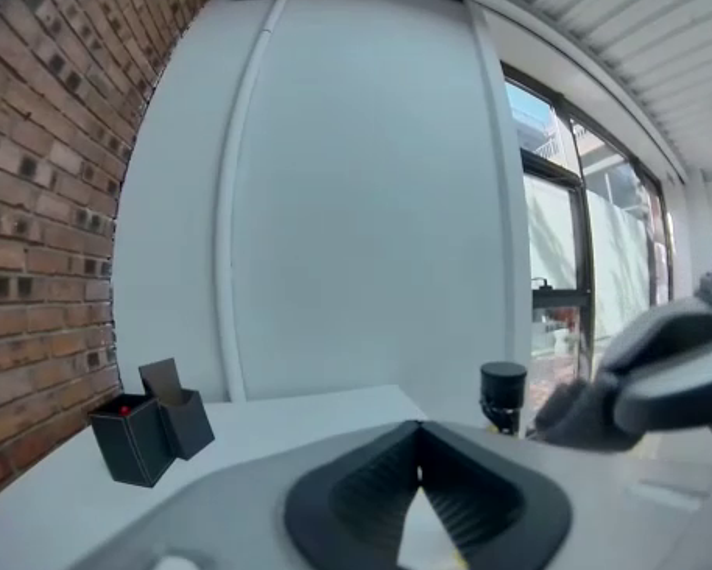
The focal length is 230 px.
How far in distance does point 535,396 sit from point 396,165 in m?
1.45

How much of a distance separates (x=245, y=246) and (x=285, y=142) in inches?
12.43

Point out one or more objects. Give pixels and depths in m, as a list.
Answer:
- bottle [500,396]: 0.120 m

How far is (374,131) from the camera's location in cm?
66.4

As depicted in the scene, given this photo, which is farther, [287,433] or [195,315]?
[195,315]

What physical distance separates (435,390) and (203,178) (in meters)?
0.91

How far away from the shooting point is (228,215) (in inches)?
23.28

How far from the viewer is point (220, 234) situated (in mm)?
583

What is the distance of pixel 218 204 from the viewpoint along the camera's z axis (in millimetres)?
588

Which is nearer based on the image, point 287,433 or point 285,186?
point 287,433

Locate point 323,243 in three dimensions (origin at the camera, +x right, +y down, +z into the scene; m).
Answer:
(-0.088, -0.110, 0.630)

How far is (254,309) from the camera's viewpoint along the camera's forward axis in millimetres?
602

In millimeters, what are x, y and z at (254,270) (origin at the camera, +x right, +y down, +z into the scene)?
(-263, -40, 607)

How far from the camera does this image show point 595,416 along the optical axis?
61mm

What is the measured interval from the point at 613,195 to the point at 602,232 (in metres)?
0.51

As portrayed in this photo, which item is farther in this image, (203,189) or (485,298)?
(485,298)

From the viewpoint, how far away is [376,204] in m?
0.65

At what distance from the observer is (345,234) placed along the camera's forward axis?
63.8 centimetres
